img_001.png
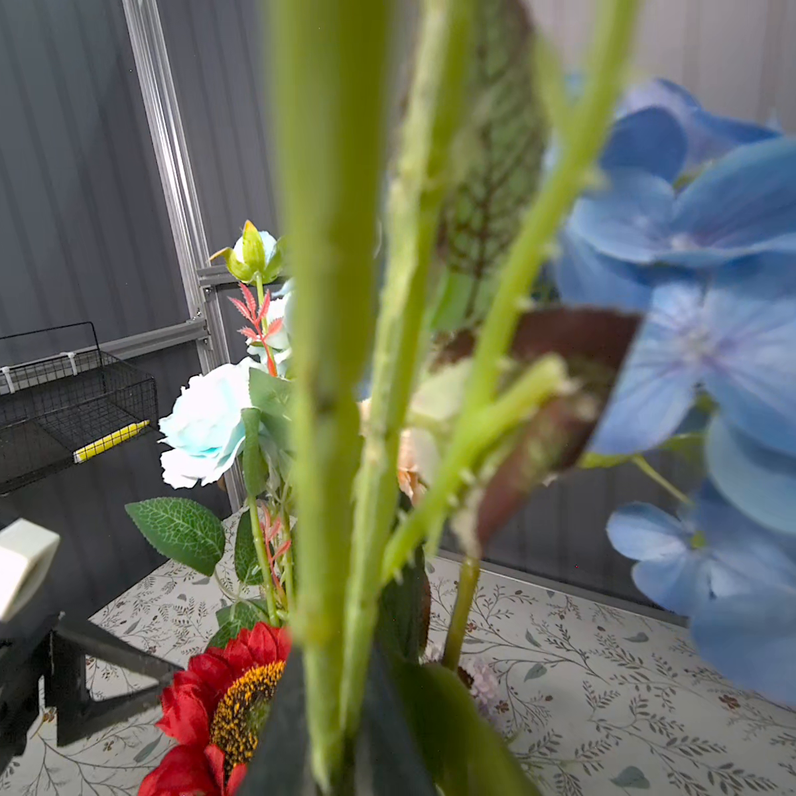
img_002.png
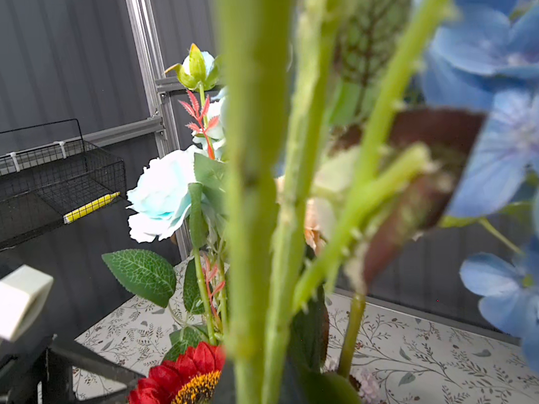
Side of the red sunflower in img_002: left.
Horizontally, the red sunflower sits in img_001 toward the left.
